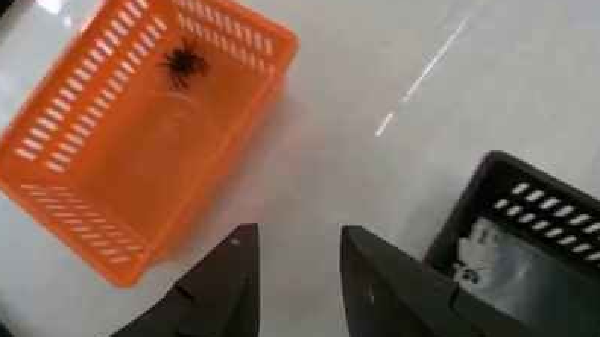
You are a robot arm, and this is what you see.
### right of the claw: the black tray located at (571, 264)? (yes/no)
Yes

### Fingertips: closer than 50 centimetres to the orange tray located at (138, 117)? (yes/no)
Yes

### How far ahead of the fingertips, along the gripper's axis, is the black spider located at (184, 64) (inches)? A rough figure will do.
9 inches

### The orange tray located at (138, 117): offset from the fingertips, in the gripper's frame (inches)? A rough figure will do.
Left: 3 inches, down: 1 inch and forward: 8 inches

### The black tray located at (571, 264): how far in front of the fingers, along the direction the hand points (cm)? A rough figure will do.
12 centimetres

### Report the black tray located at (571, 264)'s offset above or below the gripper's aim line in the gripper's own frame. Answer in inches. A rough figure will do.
Down: 3 inches

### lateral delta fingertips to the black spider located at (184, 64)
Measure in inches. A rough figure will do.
Left: 2 inches

